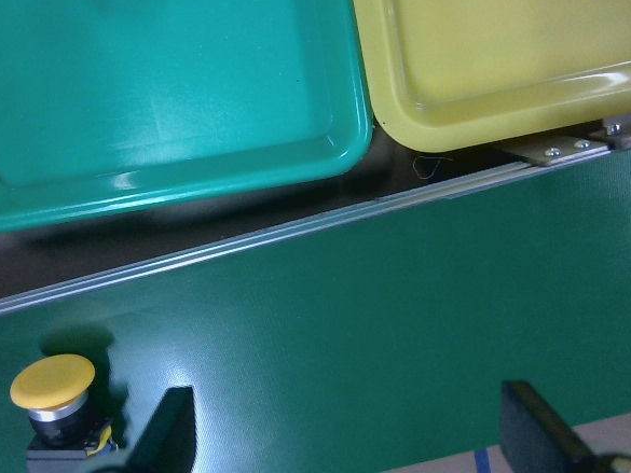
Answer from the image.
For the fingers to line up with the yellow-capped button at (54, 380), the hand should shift 140 mm to the left.
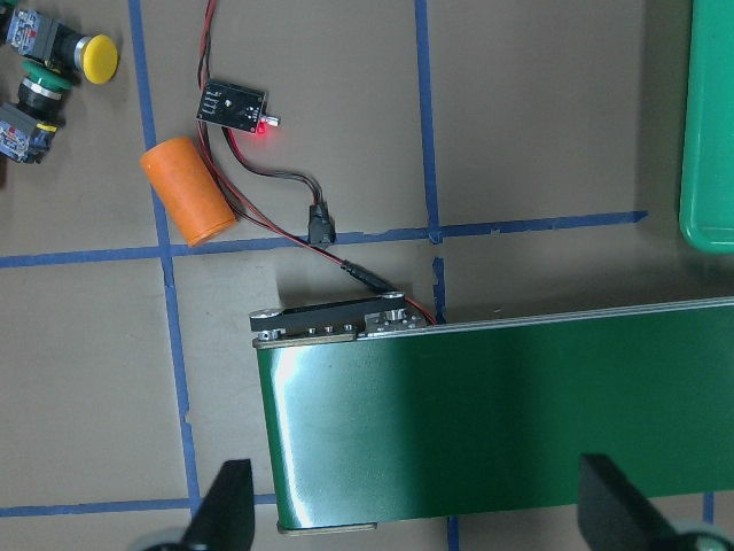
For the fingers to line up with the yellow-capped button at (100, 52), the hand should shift 233 mm to the left.
